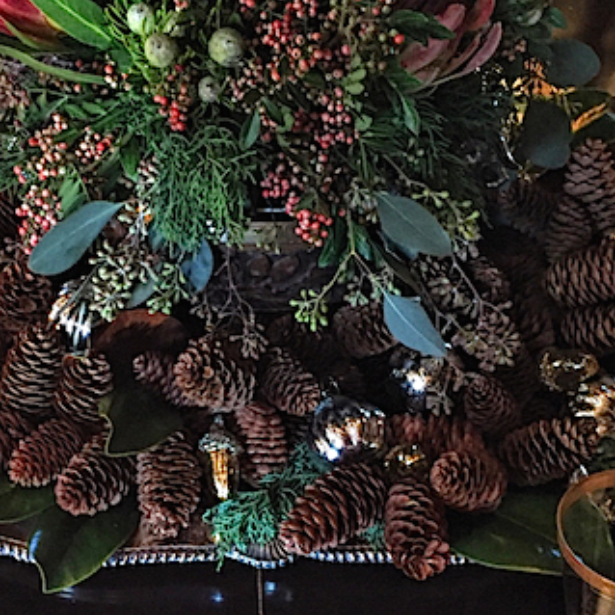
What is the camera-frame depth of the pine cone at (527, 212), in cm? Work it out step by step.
Edge pixels: (495, 192), (552, 214)
True size parallel to the image plane ≈ 4.5 cm
Apparent size = sqrt((552 - 495)^2 + (214 - 192)^2) = 61 px
Focal length ≈ 1290 px
Distance = focal length * true size / apparent size = 1290 * 4.5 / 61 = 95.2 cm
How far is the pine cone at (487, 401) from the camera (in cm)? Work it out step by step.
Edge pixels: (489, 375), (489, 436)
True size parallel to the image plane ≈ 3.9 cm
Apparent size = 436 - 375 = 61 px
Distance = focal length * true size / apparent size = 1290 * 3.9 / 61 = 82.5 cm
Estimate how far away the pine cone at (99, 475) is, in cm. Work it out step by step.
Edge pixels: (56, 481), (134, 481)
True size parallel to the image plane ≈ 4.8 cm
Apparent size = 134 - 56 = 78 px
Distance = focal length * true size / apparent size = 1290 * 4.8 / 78 = 79.4 cm
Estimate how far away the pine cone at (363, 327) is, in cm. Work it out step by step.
Edge pixels: (349, 304), (372, 357)
True size parallel to the image plane ≈ 4.1 cm
Apparent size = sqrt((372 - 349)^2 + (357 - 304)^2) = 58 px
Distance = focal length * true size / apparent size = 1290 * 4.1 / 58 = 91.2 cm
